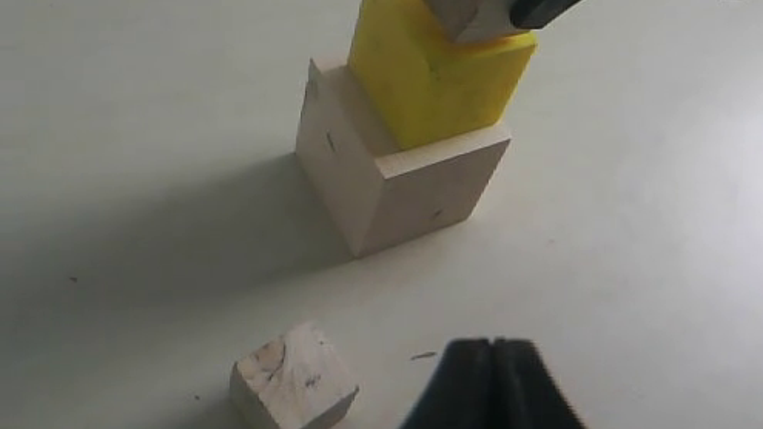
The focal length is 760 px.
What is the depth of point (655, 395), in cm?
42.9
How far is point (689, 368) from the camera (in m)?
0.45
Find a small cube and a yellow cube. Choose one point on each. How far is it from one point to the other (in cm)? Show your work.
Small cube: at (293, 389), depth ≈ 32.8 cm
Yellow cube: at (433, 88), depth ≈ 33.6 cm
Offset across the image ≈ 14.4 cm
Depth offset = 33.6 − 32.8 = 0.8 cm
Distance = √(offset across the image² + depth offset²) = √(14.4² + 0.8²) = 14.4 cm
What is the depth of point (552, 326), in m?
0.43
